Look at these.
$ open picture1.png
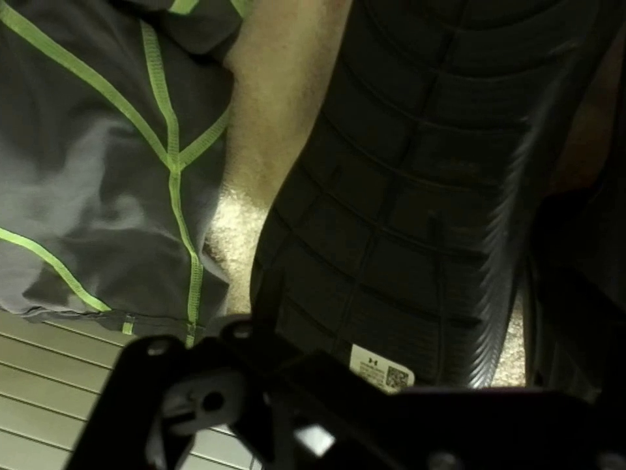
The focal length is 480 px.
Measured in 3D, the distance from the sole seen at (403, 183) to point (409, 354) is 6.2 cm.
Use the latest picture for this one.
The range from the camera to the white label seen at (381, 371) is 18.1 cm.
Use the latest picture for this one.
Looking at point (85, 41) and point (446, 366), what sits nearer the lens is point (446, 366).
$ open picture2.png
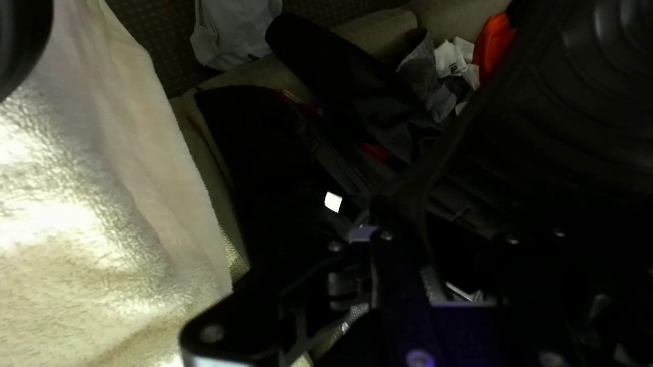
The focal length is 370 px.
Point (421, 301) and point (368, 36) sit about 85.0 cm from each other.
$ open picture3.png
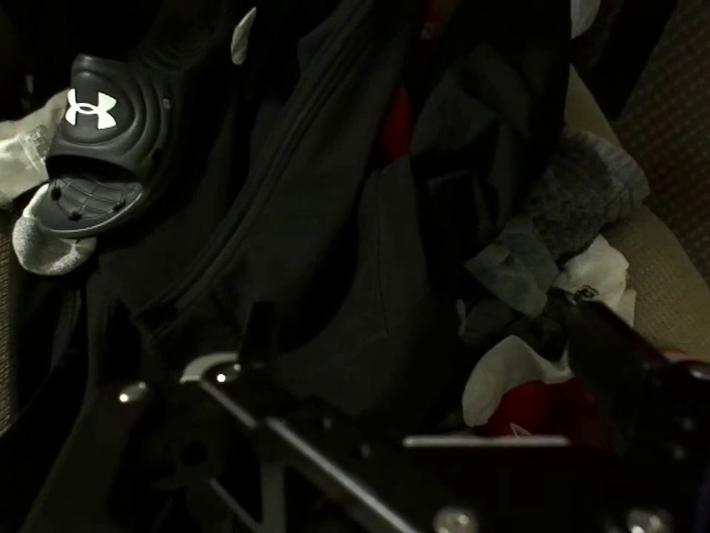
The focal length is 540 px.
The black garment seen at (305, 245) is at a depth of 42.4 cm.
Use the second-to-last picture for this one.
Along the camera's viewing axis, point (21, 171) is 15.2 cm out.
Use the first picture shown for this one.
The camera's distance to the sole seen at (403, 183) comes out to 16.3 cm.
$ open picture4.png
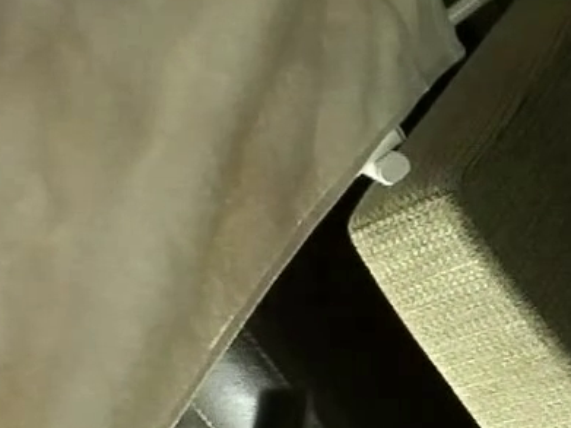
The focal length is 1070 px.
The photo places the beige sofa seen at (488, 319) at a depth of 62.5 cm.
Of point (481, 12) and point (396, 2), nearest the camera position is point (396, 2).
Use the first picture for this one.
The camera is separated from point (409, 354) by 17.4 cm.
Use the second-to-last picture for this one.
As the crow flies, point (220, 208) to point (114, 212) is 8.6 cm.
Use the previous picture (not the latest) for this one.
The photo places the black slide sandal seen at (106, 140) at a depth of 42.6 cm.
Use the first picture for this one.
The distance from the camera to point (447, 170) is 15.5 cm.
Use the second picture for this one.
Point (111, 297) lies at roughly 18.3 cm from the camera.
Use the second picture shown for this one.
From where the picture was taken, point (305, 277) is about 10.5 cm away.
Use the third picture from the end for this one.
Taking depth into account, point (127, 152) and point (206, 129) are 54.2 cm apart.
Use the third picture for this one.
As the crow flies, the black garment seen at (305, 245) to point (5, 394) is 28.0 cm.
